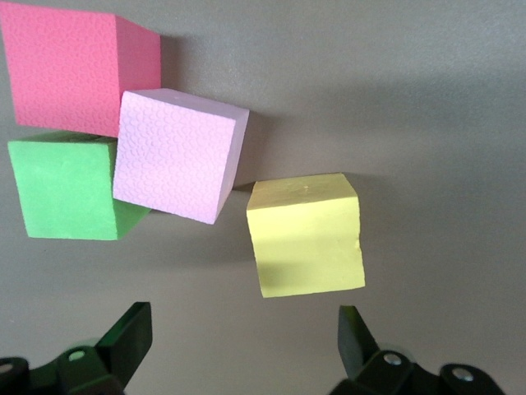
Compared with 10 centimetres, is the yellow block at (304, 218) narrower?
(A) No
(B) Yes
B
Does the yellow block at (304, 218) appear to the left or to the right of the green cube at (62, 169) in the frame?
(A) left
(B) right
B
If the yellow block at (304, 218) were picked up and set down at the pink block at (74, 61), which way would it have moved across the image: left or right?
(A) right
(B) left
B
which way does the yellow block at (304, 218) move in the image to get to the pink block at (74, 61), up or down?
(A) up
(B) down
A
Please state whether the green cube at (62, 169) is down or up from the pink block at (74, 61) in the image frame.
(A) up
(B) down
B
